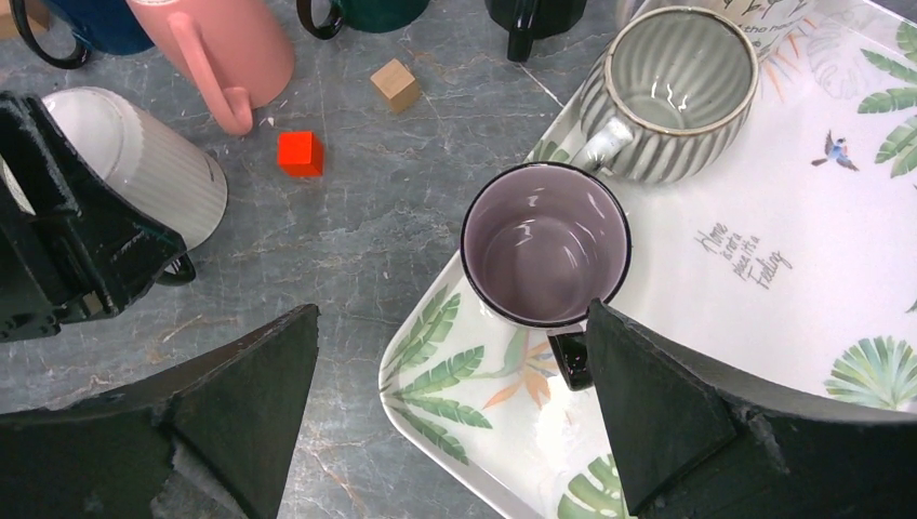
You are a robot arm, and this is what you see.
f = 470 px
Prompt: To line the gripper up with the tray at <772, 278> along the image's horizontal axis, should it move left or right?
Response: right

Prompt: which way from the gripper is the red block at <301, 151> in the image, left or right?
Response: left

Prompt: Direction in the image for moving the red block at <301, 151> to the pink cup? Answer up or down.
Response: up

